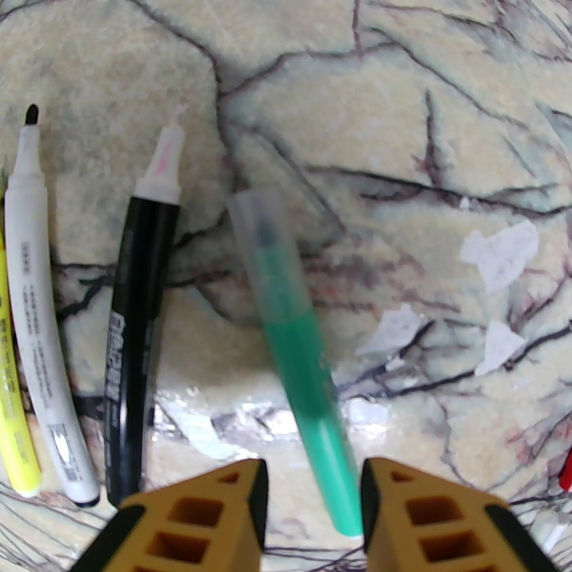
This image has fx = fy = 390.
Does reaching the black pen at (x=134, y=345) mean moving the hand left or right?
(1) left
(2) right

1

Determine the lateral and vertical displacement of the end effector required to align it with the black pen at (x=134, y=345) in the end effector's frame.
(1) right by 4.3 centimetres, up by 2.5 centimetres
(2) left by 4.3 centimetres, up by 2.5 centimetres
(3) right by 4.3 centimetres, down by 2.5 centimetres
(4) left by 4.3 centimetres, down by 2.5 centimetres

2

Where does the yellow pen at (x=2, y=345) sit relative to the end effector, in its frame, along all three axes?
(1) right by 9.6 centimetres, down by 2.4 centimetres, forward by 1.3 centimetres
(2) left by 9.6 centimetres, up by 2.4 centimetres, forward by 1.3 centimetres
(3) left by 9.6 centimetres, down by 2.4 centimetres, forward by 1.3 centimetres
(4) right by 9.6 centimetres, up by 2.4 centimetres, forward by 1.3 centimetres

2

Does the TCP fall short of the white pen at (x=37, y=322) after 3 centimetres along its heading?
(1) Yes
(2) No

2

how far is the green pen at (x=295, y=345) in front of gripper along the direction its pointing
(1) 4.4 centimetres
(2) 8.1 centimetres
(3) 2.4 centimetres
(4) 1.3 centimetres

3

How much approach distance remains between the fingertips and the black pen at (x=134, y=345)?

1.7 centimetres

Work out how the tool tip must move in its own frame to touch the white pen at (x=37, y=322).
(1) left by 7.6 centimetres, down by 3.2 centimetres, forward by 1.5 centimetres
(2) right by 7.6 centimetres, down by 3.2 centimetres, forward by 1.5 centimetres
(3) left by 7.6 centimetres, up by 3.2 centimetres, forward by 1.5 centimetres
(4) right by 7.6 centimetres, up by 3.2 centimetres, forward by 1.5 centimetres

3

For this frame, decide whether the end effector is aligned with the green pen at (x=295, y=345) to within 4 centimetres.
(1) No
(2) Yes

2

